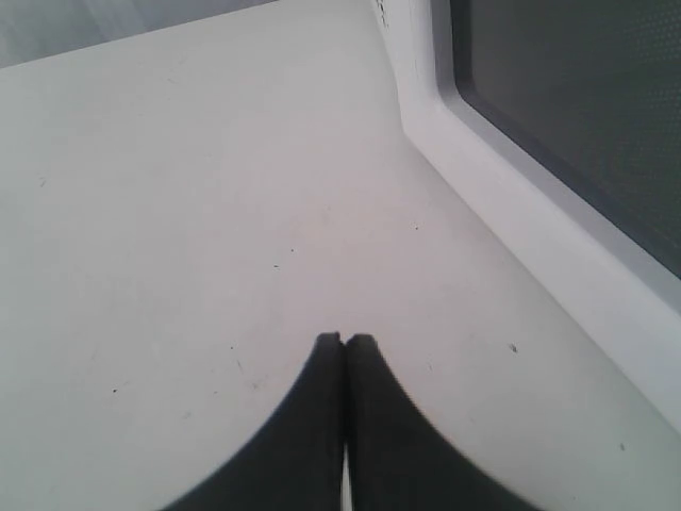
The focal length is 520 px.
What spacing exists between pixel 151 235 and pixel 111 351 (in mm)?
98

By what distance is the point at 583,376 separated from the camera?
23.7 cm

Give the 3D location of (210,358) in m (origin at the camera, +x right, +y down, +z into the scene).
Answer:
(-0.069, 0.068, 0.284)

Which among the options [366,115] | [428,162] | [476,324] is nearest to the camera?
[476,324]

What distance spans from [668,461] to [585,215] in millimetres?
100

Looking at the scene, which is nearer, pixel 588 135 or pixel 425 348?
pixel 588 135

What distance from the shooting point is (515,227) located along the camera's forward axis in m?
0.273

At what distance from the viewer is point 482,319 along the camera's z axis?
0.269 metres

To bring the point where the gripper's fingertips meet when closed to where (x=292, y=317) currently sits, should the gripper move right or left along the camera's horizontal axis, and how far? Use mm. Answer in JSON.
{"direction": "left", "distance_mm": 28}

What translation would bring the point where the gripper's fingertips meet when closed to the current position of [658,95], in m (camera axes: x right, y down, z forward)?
(0.101, -0.076, 0.051)

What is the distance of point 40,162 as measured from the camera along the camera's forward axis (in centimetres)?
48.4

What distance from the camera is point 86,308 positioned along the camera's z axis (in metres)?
0.332

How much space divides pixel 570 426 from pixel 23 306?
329 millimetres

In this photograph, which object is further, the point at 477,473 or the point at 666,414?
the point at 666,414

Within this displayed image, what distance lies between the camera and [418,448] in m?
0.073

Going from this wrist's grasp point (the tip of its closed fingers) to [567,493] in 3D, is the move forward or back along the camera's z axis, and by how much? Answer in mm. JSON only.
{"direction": "forward", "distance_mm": 84}

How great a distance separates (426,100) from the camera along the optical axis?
1.091ft

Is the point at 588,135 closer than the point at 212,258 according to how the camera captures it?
Yes

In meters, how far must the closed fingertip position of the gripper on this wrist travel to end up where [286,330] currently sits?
0.173

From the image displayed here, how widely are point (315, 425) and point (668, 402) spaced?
19.3 cm

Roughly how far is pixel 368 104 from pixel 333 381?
0.383 metres

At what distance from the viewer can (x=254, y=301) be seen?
30.9cm

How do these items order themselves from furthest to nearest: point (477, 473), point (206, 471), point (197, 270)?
point (197, 270)
point (206, 471)
point (477, 473)

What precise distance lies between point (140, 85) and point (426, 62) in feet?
1.218

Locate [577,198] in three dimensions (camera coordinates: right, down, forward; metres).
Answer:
(0.103, -0.014, 0.227)

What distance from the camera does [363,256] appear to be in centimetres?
31.9

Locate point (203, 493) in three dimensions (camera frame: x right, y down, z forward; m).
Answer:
(-0.016, 0.031, 0.062)
